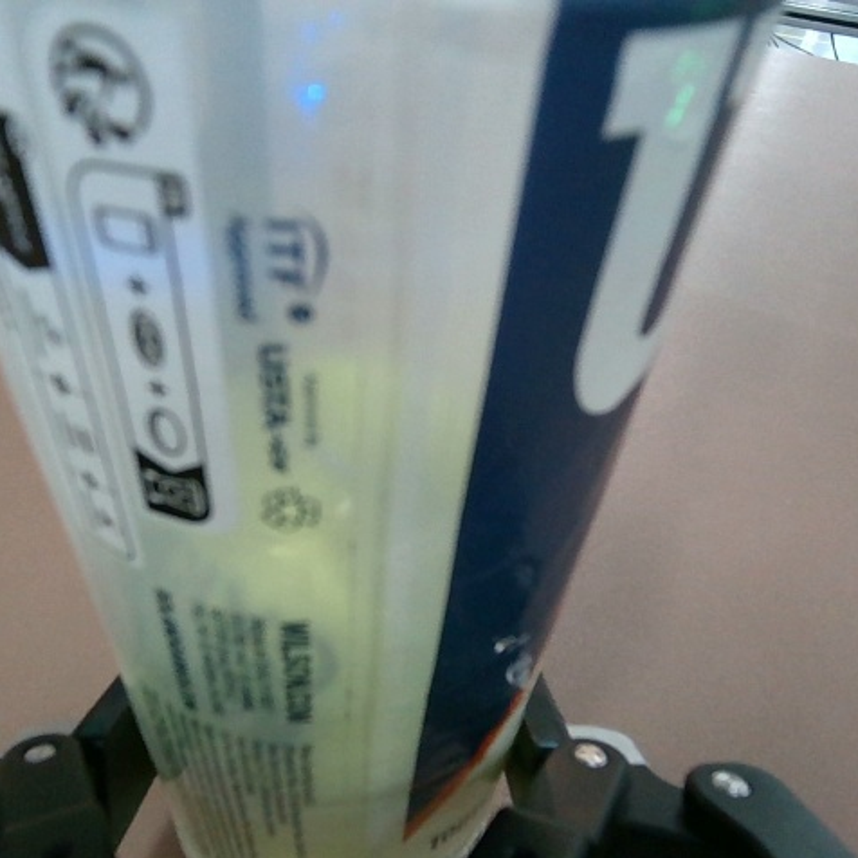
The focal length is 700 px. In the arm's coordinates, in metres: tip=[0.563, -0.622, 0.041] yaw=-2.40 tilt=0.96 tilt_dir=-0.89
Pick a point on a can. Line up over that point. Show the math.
Can: pixel (319, 265)
Spot straight below the gripper: (330, 788)
Offset right in the image ≈ -0.003 m
Offset up in the image ≈ -0.033 m (as if seen from straight overhead; perspective puts the point's pixel above the landing spot)
Image right, in the arm's axes = (cos(yaw), sin(yaw)) = (cos(-2.40), sin(-2.40)) = (-0.737, -0.675)
Image up, in the arm's axes = (-sin(yaw), cos(yaw)) = (0.675, -0.737)
Move = offset right * image right + offset up * image up = -0.003 * (-0.737, -0.675) + (-0.033) * (0.675, -0.737) = (-0.020, 0.026) m
Goal = tip + move = (0.563, -0.622) + (-0.020, 0.026) = (0.543, -0.596) m
Length of the move = sqrt((-0.020)^2 + 0.026^2) = 0.033 m
Lined up to begin with (within 0.02 m)? 0.033 >= 0.02, so no
